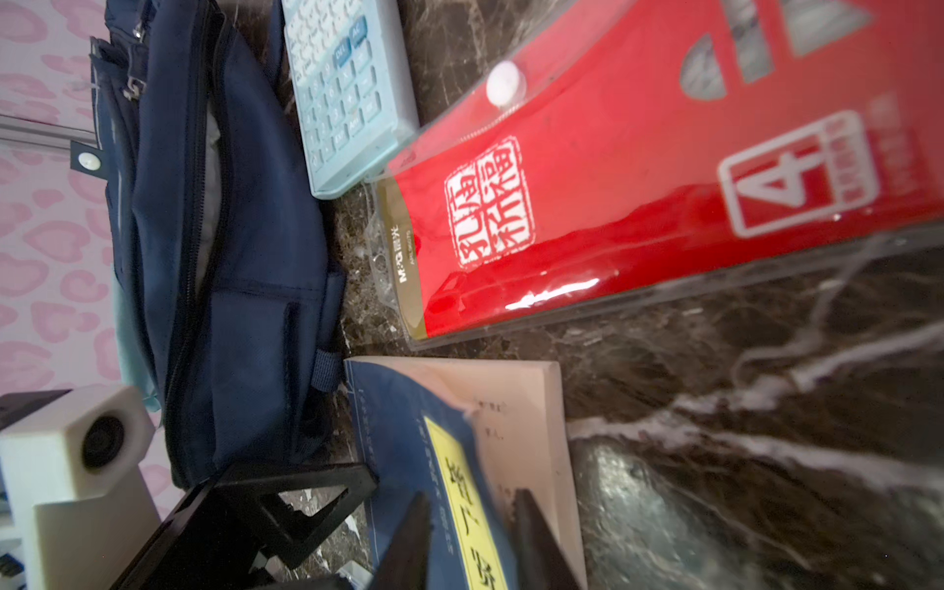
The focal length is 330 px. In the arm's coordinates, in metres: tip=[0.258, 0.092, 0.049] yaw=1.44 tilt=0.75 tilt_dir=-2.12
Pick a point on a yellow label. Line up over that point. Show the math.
Yellow label: pixel (477, 544)
Going straight down, the gripper lands at: (515, 439)
Error right in the picture ≈ -0.010 m
Error up in the picture ≈ -0.040 m
Picture right, in the arm's axes = (cos(yaw), sin(yaw)) = (cos(1.44), sin(1.44)) = (0.130, 0.991)
Picture up, in the arm's axes = (-sin(yaw), cos(yaw)) = (-0.991, 0.130)
Move = error right × picture right + error up × picture up = -0.010 × (0.130, 0.991) + (-0.040) × (-0.991, 0.130) = (0.038, -0.015) m
Target = tip + move = (0.258, 0.092) + (0.038, -0.015) = (0.296, 0.077) m
Length of the move = √(0.038² + (-0.015)²) = 0.041 m
Lined up to begin with (within 0.02 m)? 0.041 ≥ 0.02, so no
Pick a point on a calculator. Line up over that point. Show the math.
Calculator: pixel (355, 101)
Going straight down, the gripper lands at: (515, 439)
Error right in the picture ≈ -0.086 m
Error up in the picture ≈ 0.119 m
Picture right, in the arm's axes = (cos(yaw), sin(yaw)) = (cos(1.44), sin(1.44)) = (0.130, 0.991)
Picture up, in the arm's axes = (-sin(yaw), cos(yaw)) = (-0.991, 0.130)
Move = error right × picture right + error up × picture up = -0.086 × (0.130, 0.991) + 0.119 × (-0.991, 0.130) = (-0.129, -0.070) m
Target = tip + move = (0.258, 0.092) + (-0.129, -0.070) = (0.129, 0.022) m
Length of the move = √((-0.129)² + (-0.070)²) = 0.147 m
Lined up to begin with (within 0.02 m)? 0.147 ≥ 0.02, so no
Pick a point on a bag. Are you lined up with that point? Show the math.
Bag: pixel (231, 281)
Going straight down, the gripper lands at: (515, 439)
Error right in the picture ≈ -0.166 m
Error up in the picture ≈ 0.040 m
Picture right, in the arm's axes = (cos(yaw), sin(yaw)) = (cos(1.44), sin(1.44)) = (0.130, 0.991)
Picture up, in the arm's axes = (-sin(yaw), cos(yaw)) = (-0.991, 0.130)
Move = error right × picture right + error up × picture up = -0.166 × (0.130, 0.991) + 0.040 × (-0.991, 0.130) = (-0.061, -0.159) m
Target = tip + move = (0.258, 0.092) + (-0.061, -0.159) = (0.197, -0.067) m
Length of the move = √((-0.061)² + (-0.159)²) = 0.170 m
Lined up (within 0.02 m)? 0.170 ≥ 0.02, so no
